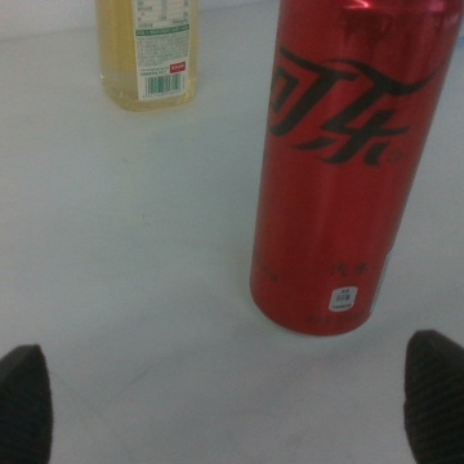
- How far to the side of the end effector does the can seen at [347, 168] lie?
- It's 4.1 cm to the right.
- gripper cam: up or down to line up with the can seen at [347, 168]?
- The answer is up.
- How much further along its pointing direction must the tool tip go to reach the level of the can seen at [347, 168]?
- 8.6 cm.
